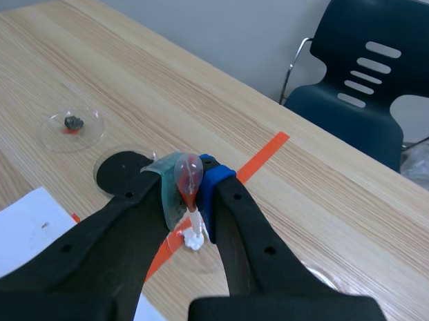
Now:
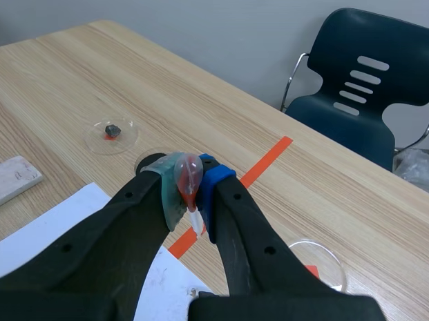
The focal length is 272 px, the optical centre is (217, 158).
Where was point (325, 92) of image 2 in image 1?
[329, 81]
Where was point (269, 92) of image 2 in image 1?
[268, 81]
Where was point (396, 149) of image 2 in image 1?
[404, 145]
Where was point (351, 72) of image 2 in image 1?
[359, 60]
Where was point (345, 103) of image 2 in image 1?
[350, 94]
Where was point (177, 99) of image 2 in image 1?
[155, 87]
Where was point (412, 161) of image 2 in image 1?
[419, 157]
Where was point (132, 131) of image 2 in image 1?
[97, 124]
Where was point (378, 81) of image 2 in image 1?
[388, 70]
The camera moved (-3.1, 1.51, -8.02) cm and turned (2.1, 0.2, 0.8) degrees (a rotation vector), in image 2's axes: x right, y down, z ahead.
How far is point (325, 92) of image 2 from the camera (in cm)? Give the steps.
Match in image 1: (329, 81)
Lens distortion: small
With the camera's turn undone = (329, 81) rotated by (-2.1, -0.2, -0.8) degrees = (326, 90)
Parallax in y = 90 − 92 = -2 px, too small to triangulate
Depth by eye ≈ 110.8 cm
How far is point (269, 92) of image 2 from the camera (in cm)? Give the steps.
Match in image 1: (268, 81)
Lens distortion: small
With the camera's turn undone = (268, 81) rotated by (-2.1, -0.2, -0.8) degrees = (266, 91)
Parallax in x = 266 − 269 = -3 px, too small to triangulate
Depth by eye ≈ 123.8 cm
